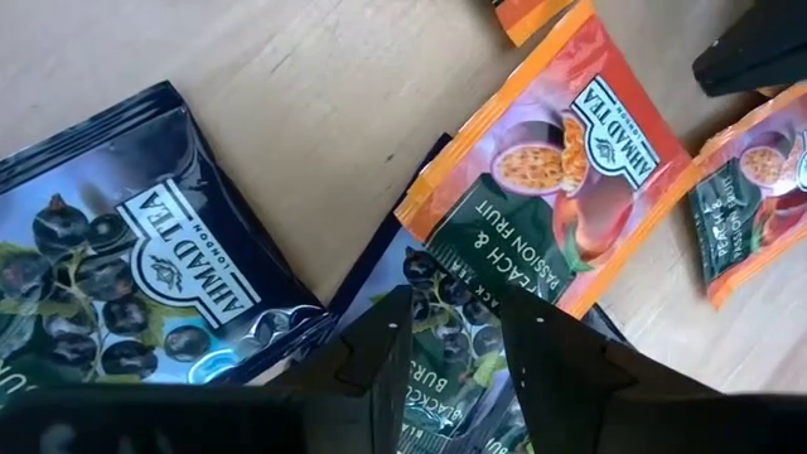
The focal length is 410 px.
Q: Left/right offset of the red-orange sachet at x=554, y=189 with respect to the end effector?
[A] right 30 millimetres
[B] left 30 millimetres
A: A
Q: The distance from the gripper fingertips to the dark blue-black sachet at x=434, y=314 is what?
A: 4 millimetres
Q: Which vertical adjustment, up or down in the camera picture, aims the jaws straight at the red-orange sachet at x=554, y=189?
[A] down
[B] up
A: B
